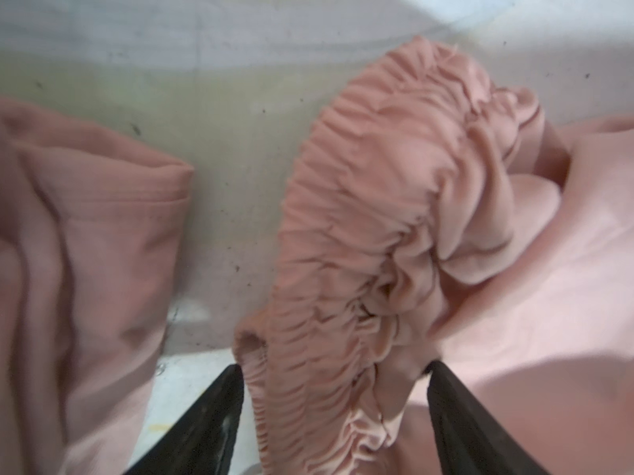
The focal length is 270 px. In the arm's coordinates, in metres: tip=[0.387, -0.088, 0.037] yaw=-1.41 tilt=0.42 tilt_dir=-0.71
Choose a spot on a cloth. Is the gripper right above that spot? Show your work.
Cloth: pixel (79, 200)
Spot straight below the gripper: (335, 383)
Gap right in the image ≈ -0.065 m
Gap up in the image ≈ 0.061 m
Image right, in the arm's axes = (cos(yaw), sin(yaw)) = (cos(-1.41), sin(-1.41)) = (0.160, -0.987)
Image up, in the arm's axes = (-sin(yaw), cos(yaw)) = (0.987, 0.160)
Move = gap right × image right + gap up × image up = -0.065 × (0.160, -0.987) + 0.061 × (0.987, 0.160) = (0.050, 0.074) m
Goal = tip + move = (0.387, -0.088) + (0.050, 0.074) = (0.437, -0.014) m
Distance to move = √(0.050² + 0.074²) = 0.089 m
Lined up (within 0.02 m)? 0.089 ≥ 0.02, so no
